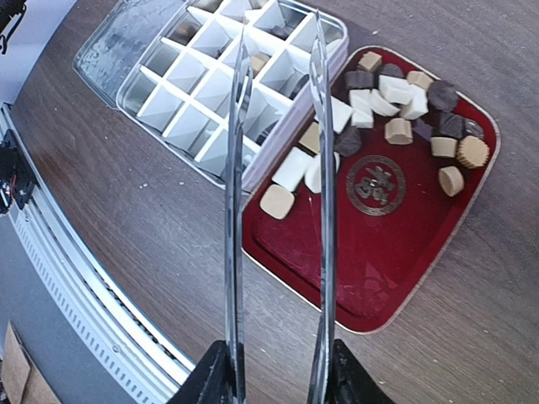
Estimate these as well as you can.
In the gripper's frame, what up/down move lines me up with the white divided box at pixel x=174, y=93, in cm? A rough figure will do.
8 cm up
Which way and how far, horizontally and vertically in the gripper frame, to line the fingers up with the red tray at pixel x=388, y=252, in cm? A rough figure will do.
10 cm to the right; 5 cm down
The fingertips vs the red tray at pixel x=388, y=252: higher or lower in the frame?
lower
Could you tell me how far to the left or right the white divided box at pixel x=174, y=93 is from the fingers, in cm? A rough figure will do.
10 cm to the left
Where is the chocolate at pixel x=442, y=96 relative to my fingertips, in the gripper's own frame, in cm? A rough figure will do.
15 cm to the right; 9 cm up; 17 cm forward
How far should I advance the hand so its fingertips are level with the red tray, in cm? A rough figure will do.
14 cm
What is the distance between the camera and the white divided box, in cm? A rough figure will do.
25 cm
